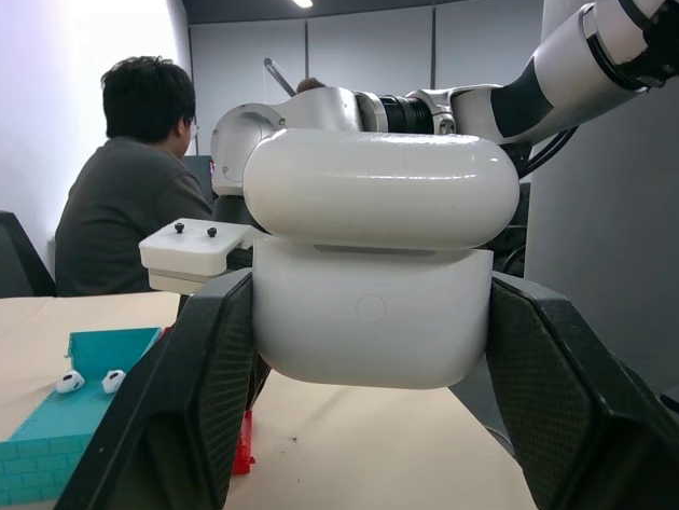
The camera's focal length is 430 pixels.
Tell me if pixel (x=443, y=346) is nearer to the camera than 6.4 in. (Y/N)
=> Y
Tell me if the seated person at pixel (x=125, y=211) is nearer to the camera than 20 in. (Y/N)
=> N
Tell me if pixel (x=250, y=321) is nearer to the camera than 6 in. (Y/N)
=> Y
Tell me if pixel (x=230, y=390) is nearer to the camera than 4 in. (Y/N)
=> Y
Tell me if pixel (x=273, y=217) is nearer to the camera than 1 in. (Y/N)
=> N
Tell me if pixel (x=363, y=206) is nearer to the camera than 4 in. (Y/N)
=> Y
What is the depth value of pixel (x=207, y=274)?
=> about 7.2 in
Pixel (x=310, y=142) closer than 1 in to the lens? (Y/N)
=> N
